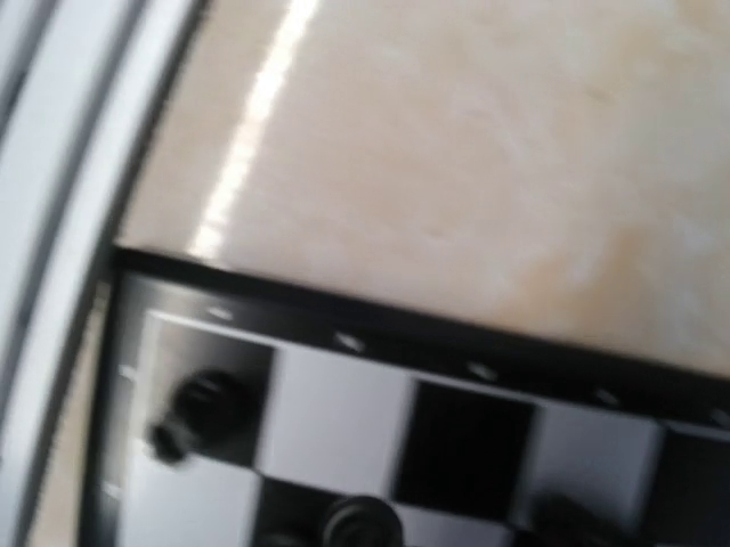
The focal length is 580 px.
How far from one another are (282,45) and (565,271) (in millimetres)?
97

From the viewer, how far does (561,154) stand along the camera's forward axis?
14.8cm

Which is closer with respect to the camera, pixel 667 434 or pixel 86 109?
pixel 667 434

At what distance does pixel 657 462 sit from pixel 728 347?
1.66 inches

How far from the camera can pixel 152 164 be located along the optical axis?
0.153 metres

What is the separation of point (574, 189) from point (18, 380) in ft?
0.548

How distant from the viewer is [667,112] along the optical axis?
14.6 cm

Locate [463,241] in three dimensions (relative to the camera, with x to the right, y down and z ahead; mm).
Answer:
(27, -8, 149)

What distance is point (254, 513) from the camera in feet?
0.448

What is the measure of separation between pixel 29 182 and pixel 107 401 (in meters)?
0.068

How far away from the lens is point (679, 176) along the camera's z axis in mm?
147

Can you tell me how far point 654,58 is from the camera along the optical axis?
146mm

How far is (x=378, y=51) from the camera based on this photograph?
0.490ft

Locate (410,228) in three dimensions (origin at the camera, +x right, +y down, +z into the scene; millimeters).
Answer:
(13, -12, 150)

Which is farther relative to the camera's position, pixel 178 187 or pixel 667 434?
pixel 178 187

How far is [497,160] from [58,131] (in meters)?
0.123

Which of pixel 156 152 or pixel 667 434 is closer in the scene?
pixel 667 434

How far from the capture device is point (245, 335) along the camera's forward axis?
0.136 m

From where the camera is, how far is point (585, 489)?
0.436 ft

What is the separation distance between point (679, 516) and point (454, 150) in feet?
0.367

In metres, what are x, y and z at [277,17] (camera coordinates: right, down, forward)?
(-0.022, -0.070, 0.150)
